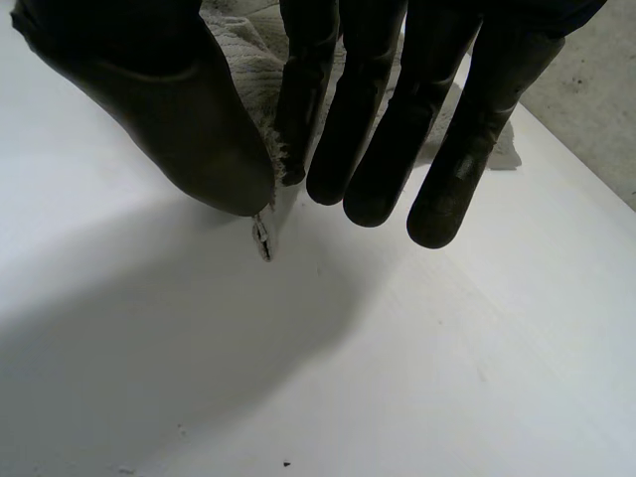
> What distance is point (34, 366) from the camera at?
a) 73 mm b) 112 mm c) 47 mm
b
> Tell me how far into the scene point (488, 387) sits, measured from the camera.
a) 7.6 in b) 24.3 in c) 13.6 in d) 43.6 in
a
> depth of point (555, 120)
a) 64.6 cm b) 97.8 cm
a
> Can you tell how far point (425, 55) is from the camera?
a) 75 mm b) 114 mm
b
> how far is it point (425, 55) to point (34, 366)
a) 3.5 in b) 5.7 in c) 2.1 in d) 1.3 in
b
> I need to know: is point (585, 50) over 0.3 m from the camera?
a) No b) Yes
b
